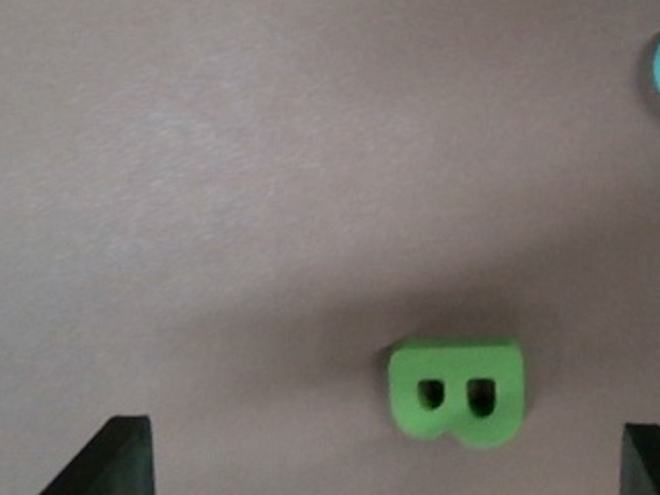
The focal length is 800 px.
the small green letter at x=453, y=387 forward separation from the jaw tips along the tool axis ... 21 mm
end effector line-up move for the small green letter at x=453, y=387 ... Right 14 mm, up 8 mm
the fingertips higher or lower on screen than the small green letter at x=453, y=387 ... Lower
